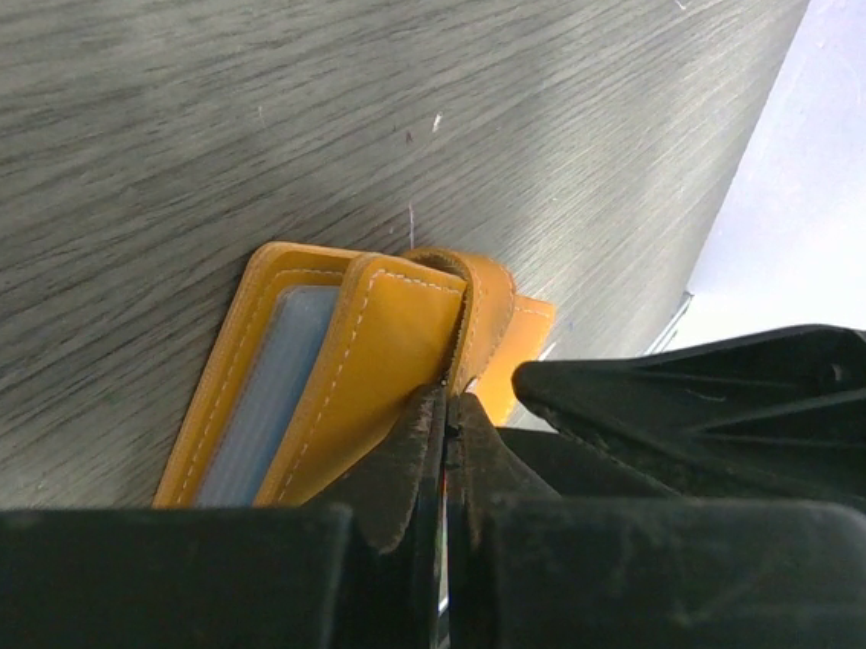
Taken left-right from the claw, the wallet is located 1.4 centimetres left.
In this image, the depth of the wallet is roughly 11.1 centimetres.
